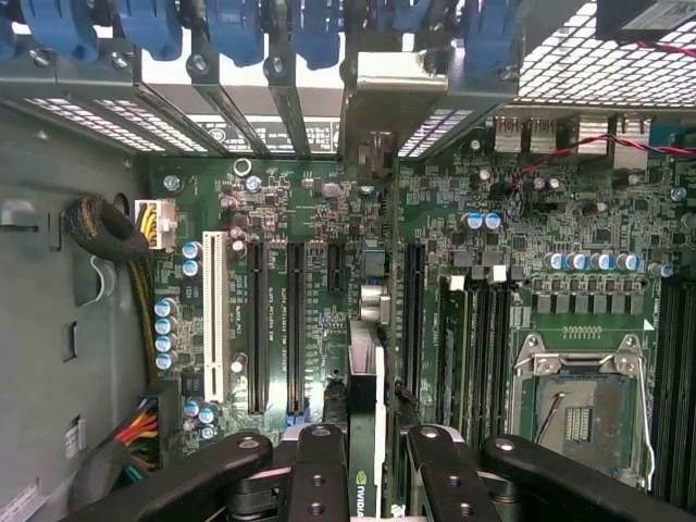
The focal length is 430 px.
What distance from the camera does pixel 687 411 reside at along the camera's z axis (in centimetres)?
23.8

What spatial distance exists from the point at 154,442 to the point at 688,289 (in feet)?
0.931

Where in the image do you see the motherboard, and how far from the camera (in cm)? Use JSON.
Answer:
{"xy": [522, 218], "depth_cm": 22.7}

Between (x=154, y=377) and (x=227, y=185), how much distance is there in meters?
0.107

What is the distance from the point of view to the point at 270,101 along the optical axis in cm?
13.1

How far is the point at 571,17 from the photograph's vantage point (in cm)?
11.2

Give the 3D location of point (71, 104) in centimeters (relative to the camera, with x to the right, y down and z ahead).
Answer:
(-8.4, -4.9, 12.8)

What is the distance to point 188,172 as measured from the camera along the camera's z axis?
21.8 cm

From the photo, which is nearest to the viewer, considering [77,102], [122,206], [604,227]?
[77,102]

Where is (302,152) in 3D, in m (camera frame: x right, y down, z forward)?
(-0.022, -0.055, 0.209)

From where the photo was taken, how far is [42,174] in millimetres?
146

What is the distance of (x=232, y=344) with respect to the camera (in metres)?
0.224

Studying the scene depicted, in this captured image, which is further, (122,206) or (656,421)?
(656,421)

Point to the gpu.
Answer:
[369, 371]

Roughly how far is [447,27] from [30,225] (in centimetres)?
14.4

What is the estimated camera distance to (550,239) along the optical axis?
0.229 metres

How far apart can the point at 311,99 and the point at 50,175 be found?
3.87 inches

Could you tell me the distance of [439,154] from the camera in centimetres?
22.3
